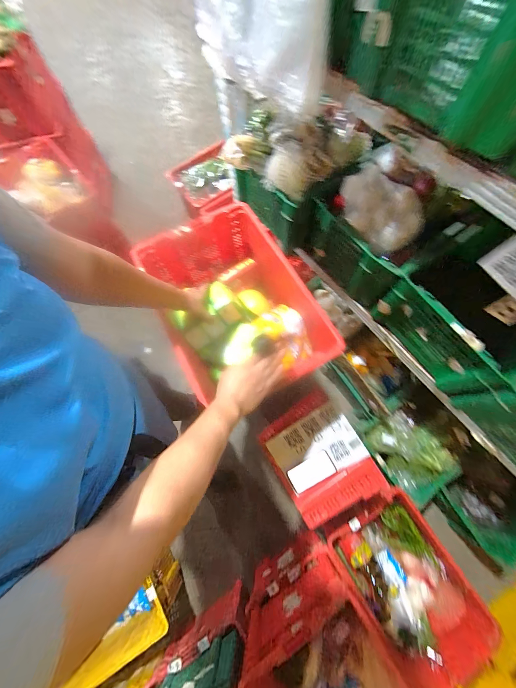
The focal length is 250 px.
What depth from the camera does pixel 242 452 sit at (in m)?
1.296

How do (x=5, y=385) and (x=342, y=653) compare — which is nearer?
(x=5, y=385)

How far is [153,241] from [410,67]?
68.1 cm

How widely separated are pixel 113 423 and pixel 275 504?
1273 millimetres

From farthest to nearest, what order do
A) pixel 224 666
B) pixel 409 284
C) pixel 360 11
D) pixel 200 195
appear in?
pixel 200 195, pixel 224 666, pixel 409 284, pixel 360 11

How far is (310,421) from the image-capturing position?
2.865 feet

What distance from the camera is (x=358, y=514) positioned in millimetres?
1020

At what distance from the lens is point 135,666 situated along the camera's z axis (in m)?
0.990

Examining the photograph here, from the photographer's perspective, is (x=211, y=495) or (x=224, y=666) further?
(x=211, y=495)

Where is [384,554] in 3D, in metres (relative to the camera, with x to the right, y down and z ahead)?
(0.527, 0.880, 1.026)

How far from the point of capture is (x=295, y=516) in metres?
1.264

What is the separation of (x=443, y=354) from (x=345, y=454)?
44.4cm

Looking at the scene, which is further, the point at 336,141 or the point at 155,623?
the point at 155,623

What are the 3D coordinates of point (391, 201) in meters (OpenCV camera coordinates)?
(0.393, -0.419, 0.723)

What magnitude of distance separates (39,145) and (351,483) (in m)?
2.235

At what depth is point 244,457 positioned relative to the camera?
1.285 m

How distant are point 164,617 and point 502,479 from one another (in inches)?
63.27

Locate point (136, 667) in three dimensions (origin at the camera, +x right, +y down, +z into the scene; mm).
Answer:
(-488, 1293, 981)

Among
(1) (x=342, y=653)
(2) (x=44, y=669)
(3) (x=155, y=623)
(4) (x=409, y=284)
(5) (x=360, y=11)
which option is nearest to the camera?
(2) (x=44, y=669)

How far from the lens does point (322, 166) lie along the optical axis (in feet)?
2.444

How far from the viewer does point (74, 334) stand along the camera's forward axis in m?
0.284

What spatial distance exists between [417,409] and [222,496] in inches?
45.22

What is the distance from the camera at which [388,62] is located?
45.8 centimetres
